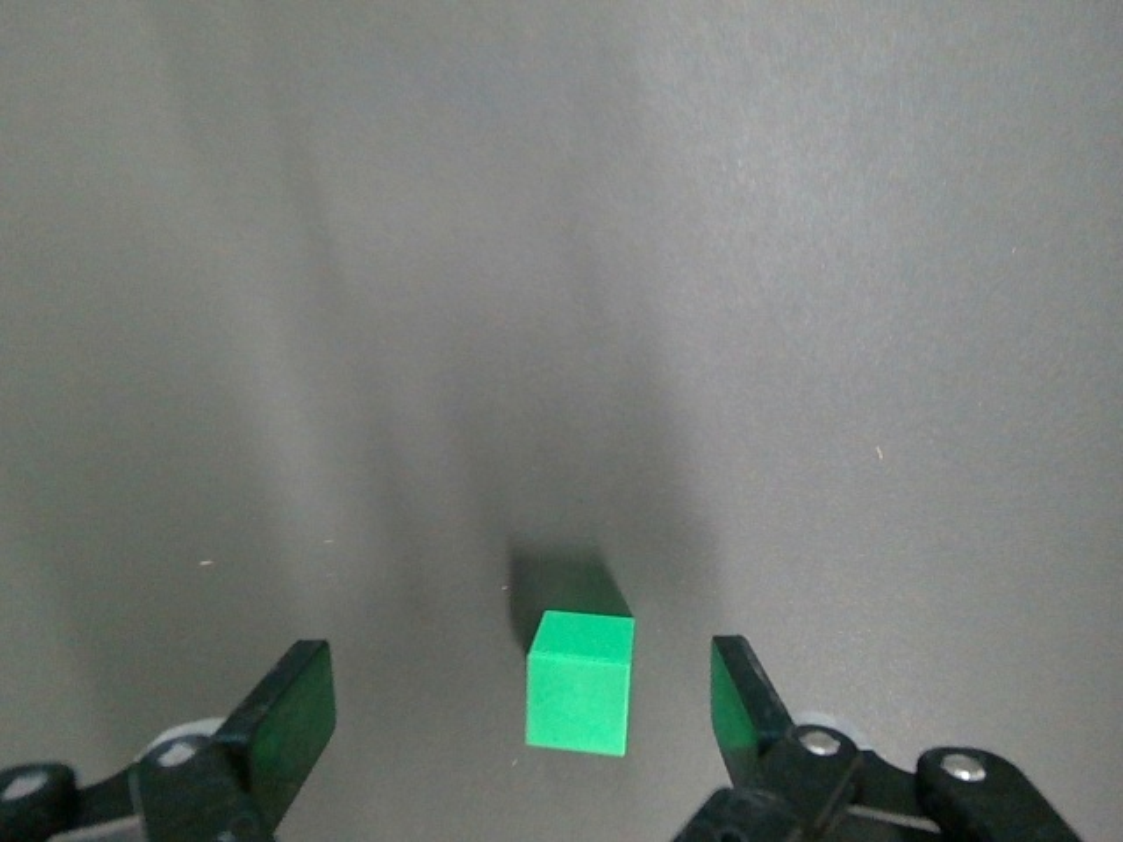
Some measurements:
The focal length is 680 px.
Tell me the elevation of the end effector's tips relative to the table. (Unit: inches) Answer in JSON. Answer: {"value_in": 3.7}
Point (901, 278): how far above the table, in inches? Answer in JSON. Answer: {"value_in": 0.0}
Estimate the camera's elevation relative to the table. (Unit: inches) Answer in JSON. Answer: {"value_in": 9.5}
